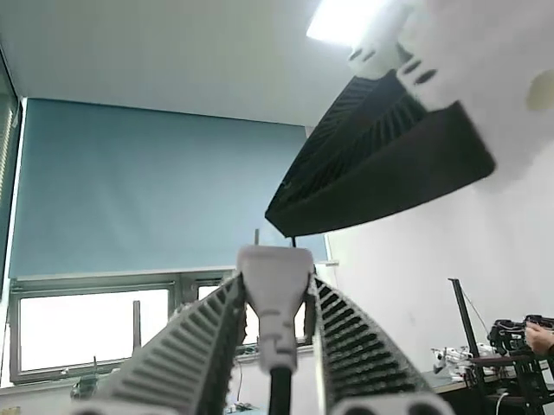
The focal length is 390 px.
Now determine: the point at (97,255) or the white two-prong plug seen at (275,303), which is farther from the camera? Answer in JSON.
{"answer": "point at (97,255)"}
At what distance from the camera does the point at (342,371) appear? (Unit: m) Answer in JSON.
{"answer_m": 0.089}
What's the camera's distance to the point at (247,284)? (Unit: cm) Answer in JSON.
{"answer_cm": 12.3}
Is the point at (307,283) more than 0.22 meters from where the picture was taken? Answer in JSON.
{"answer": false}
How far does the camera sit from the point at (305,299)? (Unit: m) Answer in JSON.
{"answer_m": 0.122}
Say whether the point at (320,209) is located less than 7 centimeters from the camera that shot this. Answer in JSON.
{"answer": false}
